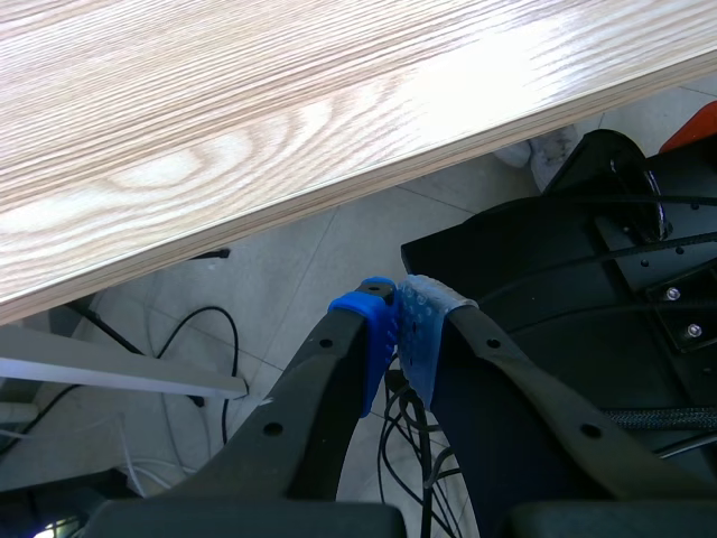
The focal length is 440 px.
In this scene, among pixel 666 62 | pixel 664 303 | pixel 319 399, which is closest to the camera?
pixel 319 399

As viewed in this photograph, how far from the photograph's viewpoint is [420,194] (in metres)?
0.950

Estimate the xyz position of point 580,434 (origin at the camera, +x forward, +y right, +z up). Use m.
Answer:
(0.064, 0.032, -0.023)

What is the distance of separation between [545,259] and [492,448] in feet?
1.055

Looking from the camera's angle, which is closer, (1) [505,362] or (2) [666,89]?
(1) [505,362]

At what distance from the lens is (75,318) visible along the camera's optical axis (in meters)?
0.945

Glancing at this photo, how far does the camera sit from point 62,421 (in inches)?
35.71

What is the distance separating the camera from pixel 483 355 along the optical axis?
0.279ft

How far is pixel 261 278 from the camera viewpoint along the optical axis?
0.941 meters

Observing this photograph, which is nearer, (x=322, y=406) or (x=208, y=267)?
(x=322, y=406)

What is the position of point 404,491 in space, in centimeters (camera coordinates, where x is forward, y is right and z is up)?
(81.2, 7.9, -39.5)

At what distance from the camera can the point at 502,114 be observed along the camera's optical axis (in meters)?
0.156

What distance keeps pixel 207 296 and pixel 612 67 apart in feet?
2.960

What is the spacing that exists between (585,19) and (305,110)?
110mm

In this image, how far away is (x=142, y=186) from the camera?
0.535 ft

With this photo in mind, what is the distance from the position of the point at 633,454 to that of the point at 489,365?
0.090 ft

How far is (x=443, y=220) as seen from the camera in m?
0.930

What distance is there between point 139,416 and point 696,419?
3.020 feet

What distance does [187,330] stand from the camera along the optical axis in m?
0.933

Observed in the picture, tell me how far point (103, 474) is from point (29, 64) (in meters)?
0.867

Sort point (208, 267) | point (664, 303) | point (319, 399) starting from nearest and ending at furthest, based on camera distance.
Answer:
point (319, 399)
point (664, 303)
point (208, 267)

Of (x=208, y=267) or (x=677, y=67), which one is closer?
(x=677, y=67)

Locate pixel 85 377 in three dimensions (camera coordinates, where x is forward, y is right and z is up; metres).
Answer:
(0.466, -0.295, -0.106)
